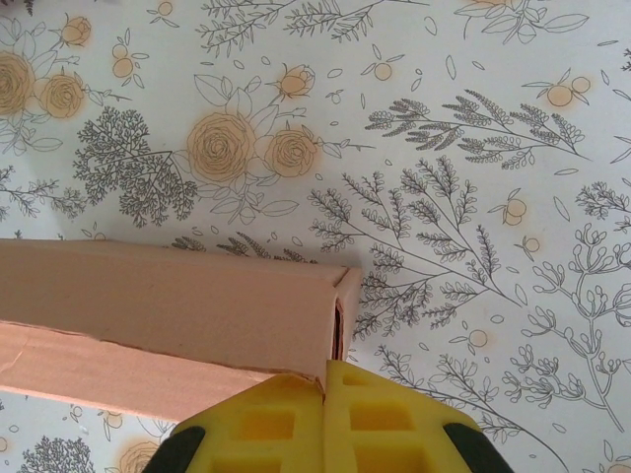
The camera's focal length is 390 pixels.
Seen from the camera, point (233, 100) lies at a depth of 8.5 in.
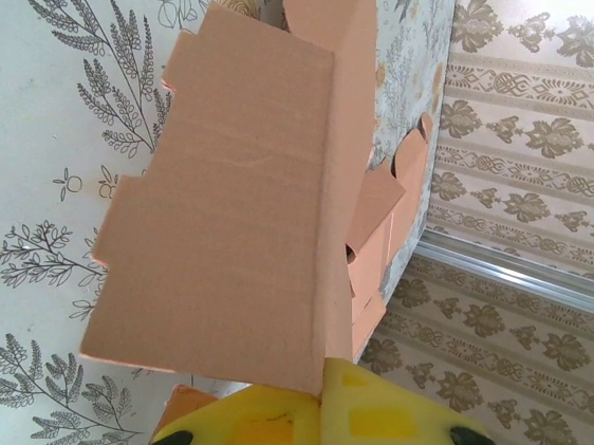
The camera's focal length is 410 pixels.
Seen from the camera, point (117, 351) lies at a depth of 2.7 in.
